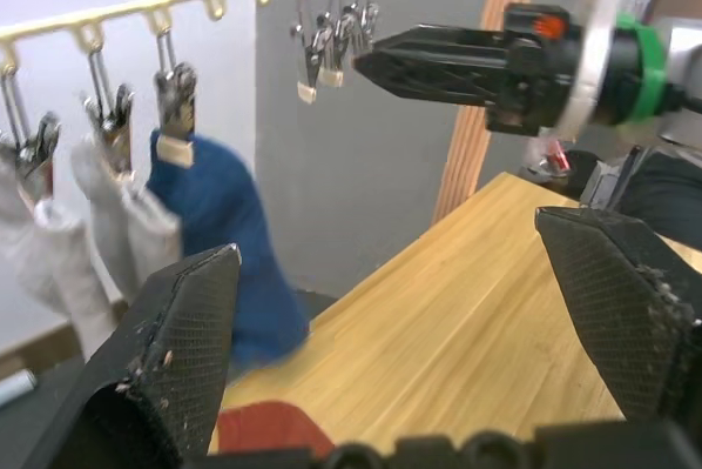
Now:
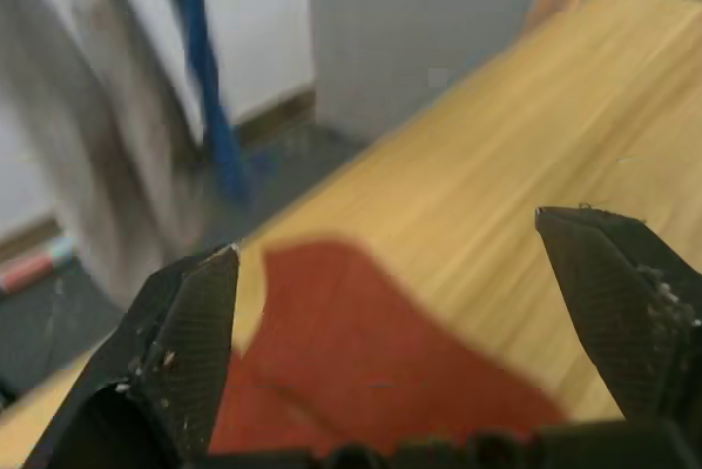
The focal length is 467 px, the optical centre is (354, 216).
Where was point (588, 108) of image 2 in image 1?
[482, 285]
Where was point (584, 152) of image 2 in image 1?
[479, 323]
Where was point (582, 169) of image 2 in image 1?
[478, 338]
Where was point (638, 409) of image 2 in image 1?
on the gripper
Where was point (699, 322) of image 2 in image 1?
on the gripper
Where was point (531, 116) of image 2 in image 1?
[437, 292]
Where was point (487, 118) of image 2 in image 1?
[403, 293]
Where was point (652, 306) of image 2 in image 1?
on the gripper
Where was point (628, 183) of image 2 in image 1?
[513, 351]
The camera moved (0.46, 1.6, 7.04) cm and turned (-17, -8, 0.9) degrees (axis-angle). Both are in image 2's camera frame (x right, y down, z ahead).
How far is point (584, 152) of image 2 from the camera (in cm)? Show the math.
Same point in image 1: (479, 323)
Lens distortion: small
Corrected for the turn = (479, 323) rotated by (17, 8, -0.9) degrees = (549, 182)
Parallax in x = 549 − 584 = -35 px
Pixels from centre = 549 − 354 = 195 px
Depth = (focal length × move right − pixels from centre × move ahead) ÷ parallax = (467 × 0.46 − 195 × 7.04) ÷ (-35) = (214.82 − 1372.8) ÷ (-35) = -1157.98 ÷ (-35) = 33.1 cm
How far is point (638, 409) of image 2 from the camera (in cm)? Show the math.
Same point in image 1: it moves with the camera, so can't triangulate
Depth ≈ 7.2 cm
